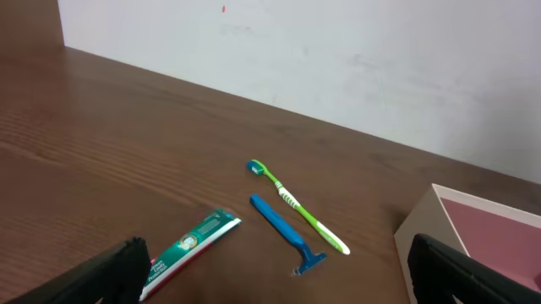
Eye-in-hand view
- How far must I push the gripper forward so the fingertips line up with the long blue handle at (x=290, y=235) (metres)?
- around 0.159 m
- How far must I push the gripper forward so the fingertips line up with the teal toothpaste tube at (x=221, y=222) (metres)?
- around 0.162 m
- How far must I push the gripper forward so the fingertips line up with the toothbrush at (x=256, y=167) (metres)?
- around 0.277 m
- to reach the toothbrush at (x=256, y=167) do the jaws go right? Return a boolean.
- false
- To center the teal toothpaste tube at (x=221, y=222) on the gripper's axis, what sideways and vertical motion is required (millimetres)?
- left 56 mm, then down 126 mm
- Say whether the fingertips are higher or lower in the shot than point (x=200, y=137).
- lower
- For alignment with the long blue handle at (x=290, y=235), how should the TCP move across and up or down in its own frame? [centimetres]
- right 1.9 cm, then down 14.1 cm
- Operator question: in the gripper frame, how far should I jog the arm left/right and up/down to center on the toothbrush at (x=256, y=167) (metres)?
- left 0.024 m, then down 0.122 m
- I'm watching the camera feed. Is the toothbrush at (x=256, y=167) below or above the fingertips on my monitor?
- above
